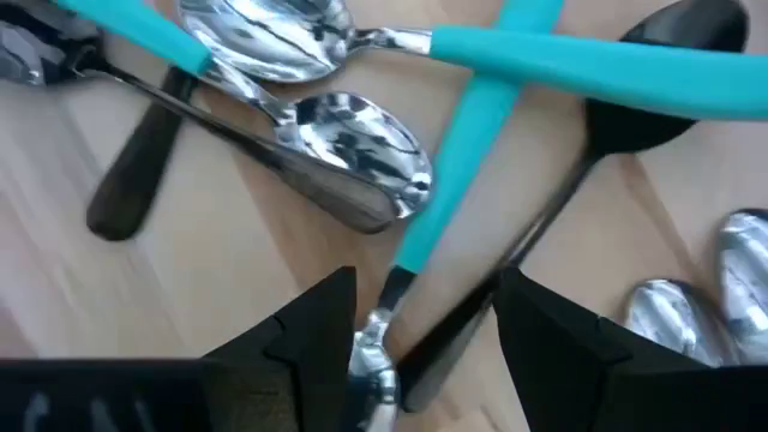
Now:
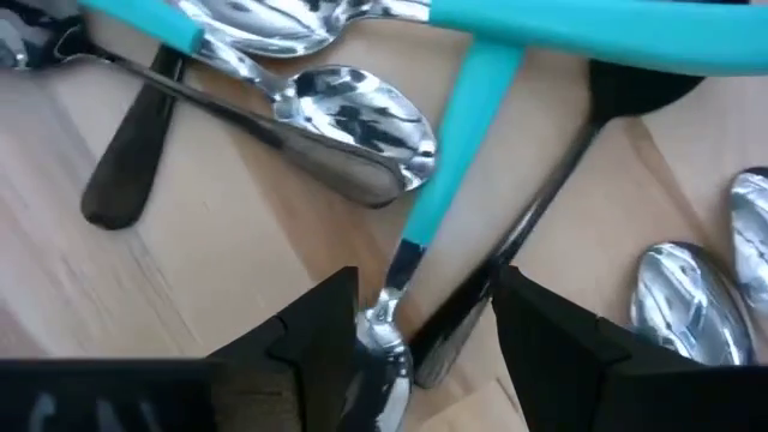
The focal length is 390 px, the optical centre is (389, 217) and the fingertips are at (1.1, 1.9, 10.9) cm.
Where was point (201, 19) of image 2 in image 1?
[210, 44]
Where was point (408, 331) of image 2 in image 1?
[396, 355]
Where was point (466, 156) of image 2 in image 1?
[460, 187]
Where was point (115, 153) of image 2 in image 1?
[121, 168]
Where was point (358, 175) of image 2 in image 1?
[354, 199]
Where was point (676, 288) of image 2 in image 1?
[665, 324]
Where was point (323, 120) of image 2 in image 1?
[322, 146]
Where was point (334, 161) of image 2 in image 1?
[331, 184]
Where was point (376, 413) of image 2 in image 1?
out of view
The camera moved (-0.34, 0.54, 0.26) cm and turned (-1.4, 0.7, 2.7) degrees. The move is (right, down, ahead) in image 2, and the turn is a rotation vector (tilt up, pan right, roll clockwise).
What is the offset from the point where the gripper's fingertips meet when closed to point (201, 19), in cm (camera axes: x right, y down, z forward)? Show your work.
In image 1: (210, 44)
Lens distortion: small
Corrected for the turn = (210, 44) rotated by (1.4, -0.7, -2.7) degrees = (194, 40)
Shift in y = 40 - 19 = 21 px
Pixels from centre = 40 - 217 = -177 px
Depth = (focal length * move down - pixels from centre * move ahead) / shift = (390 * 0.54 - (-177) * 0.26) / 21 = (210.6 - (-46.02)) / 21 = 256.62 / 21 = 12.2 cm
Right of the camera: about -6.0 cm
Down from the camera: about -6.3 cm
From the fingertips = (right, down, depth) - fingertips = (-6.0, -6.3, 12.2) - (1.1, 1.9, 10.9) = (-7.1, -8.2, 1.3) cm
Would the fingertips close on that exact spot? no
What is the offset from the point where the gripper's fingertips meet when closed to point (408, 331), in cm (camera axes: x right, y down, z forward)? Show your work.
In image 1: (396, 355)
Lens distortion: small
Corrected for the turn = (396, 355) rotated by (1.4, -0.7, -2.7) degrees = (397, 344)
Shift in y = 344 - 331 = 13 px
Pixels from centre = 344 - 217 = 127 px
Depth = (focal length * move down - pixels from centre * move ahead) / shift = (390 * 0.54 - 127 * 0.26) / 13 = (210.6 - 33.02) / 13 = 177.58 / 13 = 13.7 cm
Right of the camera = (x - centre x) * depth / focal length = (408 - 389) * 13.7 / 390 = 0.7 cm
Down from the camera = (y - centre y) * depth / focal length = (331 - 217) * 13.7 / 390 = 4.0 cm
From the fingertips = (right, down, depth) - fingertips = (0.7, 4.0, 13.7) - (1.1, 1.9, 10.9) = (-0.4, 2.1, 2.8) cm
Would the fingertips close on that exact spot? no
